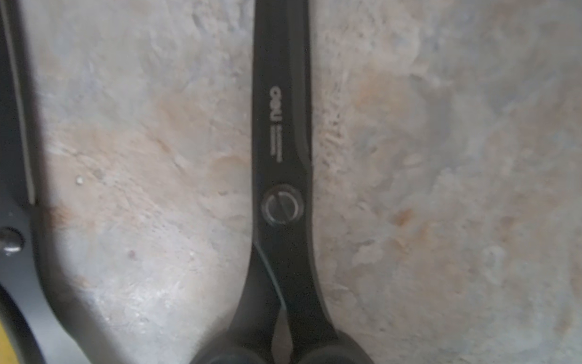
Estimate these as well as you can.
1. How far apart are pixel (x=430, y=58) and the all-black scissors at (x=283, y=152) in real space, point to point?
Approx. 39 millimetres.
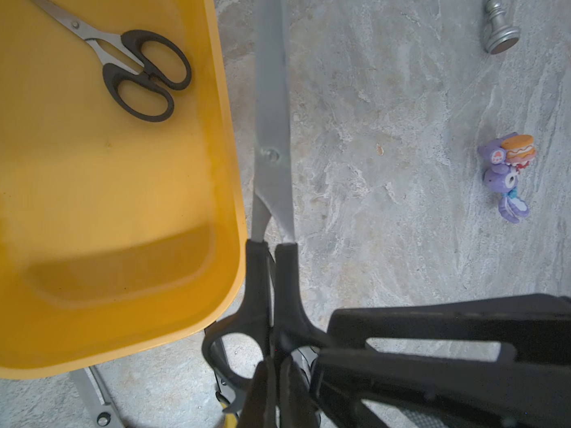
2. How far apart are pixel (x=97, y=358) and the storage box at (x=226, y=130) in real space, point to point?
Approx. 141 millimetres.
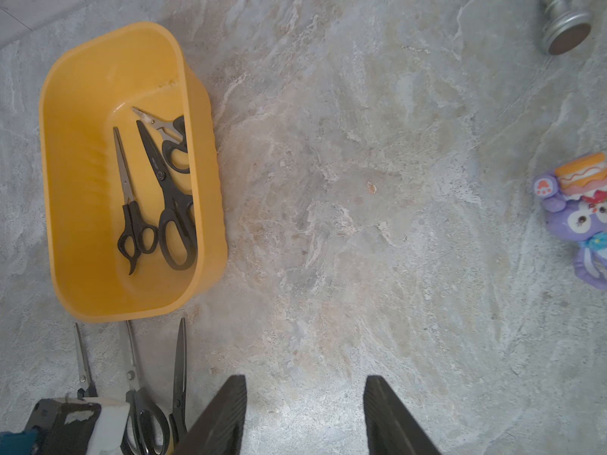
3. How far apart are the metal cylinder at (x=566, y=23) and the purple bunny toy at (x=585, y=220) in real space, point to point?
Approx. 140 millimetres.
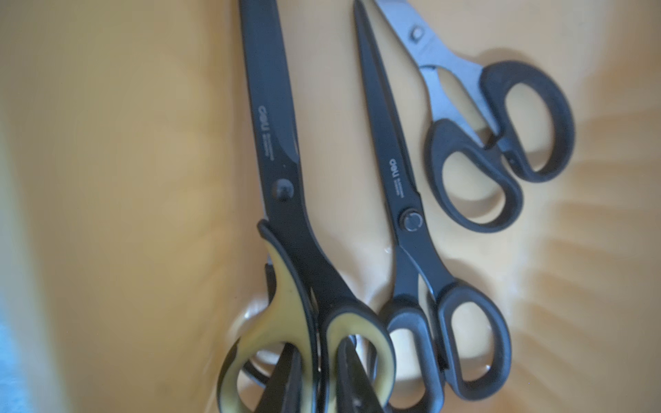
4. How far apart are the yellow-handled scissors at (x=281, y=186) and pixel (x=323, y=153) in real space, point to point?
Approx. 20 millimetres.
